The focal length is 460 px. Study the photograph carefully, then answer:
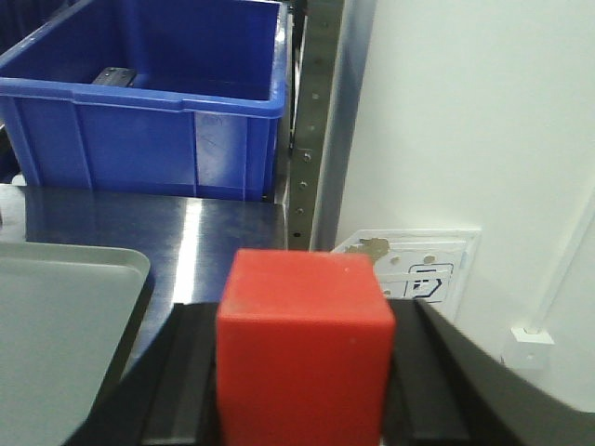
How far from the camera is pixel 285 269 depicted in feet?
0.352

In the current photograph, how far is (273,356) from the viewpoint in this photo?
89mm

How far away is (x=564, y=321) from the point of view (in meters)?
1.039

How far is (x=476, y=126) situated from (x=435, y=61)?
0.140 metres

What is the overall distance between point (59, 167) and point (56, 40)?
0.206 meters

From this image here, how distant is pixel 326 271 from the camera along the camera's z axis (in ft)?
0.354

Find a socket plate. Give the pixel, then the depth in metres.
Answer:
(418, 269), 0.942 metres

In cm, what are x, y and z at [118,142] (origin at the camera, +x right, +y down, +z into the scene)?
(-22.0, -7.9, 57.2)

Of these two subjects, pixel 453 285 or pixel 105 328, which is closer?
pixel 105 328

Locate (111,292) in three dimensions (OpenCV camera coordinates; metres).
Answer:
(-0.172, 0.079, 0.430)

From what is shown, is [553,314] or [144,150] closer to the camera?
[144,150]

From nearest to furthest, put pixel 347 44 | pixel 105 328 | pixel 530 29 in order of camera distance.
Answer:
pixel 105 328, pixel 530 29, pixel 347 44

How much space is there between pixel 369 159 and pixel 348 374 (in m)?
0.747

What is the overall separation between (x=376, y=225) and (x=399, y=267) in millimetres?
110

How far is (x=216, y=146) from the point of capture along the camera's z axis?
0.575 m

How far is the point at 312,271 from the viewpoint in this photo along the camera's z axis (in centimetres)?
10.7

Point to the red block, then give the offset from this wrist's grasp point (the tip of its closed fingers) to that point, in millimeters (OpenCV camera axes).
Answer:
(306,345), offset (2, -3, -31)

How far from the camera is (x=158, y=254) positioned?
49.6 centimetres

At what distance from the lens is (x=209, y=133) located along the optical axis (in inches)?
22.18
